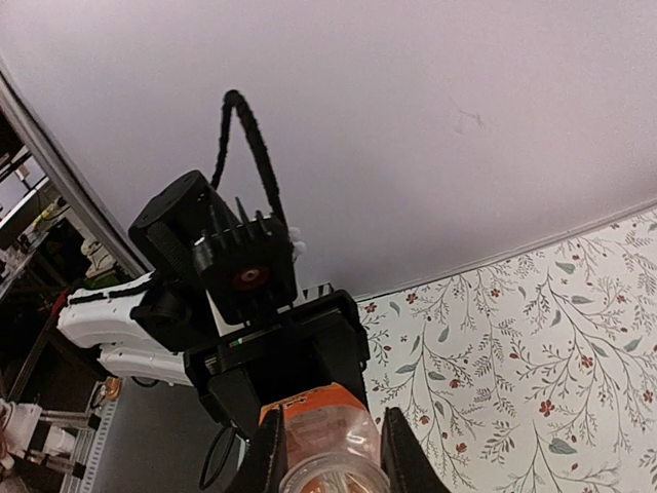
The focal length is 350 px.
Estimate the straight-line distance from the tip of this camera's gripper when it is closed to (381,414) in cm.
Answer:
33.8

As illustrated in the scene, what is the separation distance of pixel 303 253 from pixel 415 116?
26.3 cm

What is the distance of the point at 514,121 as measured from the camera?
1.310 feet

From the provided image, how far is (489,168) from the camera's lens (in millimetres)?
445

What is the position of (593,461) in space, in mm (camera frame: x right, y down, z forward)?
(268, 220, 236)

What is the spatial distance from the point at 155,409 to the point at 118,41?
0.582 m

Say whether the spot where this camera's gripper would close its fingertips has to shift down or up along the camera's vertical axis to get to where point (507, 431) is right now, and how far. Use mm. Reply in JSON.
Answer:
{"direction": "down", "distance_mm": 150}

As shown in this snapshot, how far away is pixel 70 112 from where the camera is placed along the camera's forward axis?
38.7 cm

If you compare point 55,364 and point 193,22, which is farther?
point 55,364

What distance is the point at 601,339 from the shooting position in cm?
32.4

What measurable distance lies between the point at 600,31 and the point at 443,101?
0.252 m

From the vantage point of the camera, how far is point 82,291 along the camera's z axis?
0.347m

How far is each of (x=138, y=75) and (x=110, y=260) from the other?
2.817ft

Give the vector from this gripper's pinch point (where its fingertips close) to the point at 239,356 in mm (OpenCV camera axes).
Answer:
(-46, 3, 69)

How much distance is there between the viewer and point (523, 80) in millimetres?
363

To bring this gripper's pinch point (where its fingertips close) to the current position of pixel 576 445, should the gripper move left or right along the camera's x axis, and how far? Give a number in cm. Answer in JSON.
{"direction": "right", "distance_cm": 25.4}

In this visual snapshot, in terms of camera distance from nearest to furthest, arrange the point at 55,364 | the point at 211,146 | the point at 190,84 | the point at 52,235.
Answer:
the point at 190,84 < the point at 211,146 < the point at 55,364 < the point at 52,235

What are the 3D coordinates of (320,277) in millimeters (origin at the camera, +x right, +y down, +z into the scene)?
(-15, 55, 573)

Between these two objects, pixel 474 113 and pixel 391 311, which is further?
pixel 391 311

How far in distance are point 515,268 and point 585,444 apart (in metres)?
0.269

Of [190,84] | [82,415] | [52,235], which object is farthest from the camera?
[52,235]

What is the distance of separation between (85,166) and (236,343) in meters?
0.462

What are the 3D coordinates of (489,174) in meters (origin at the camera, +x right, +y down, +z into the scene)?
(0.223, -0.098, 0.449)

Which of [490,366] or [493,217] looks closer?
[490,366]

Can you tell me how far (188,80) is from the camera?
37.8 centimetres

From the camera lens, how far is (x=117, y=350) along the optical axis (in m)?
0.362

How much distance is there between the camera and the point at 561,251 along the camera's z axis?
0.441 m
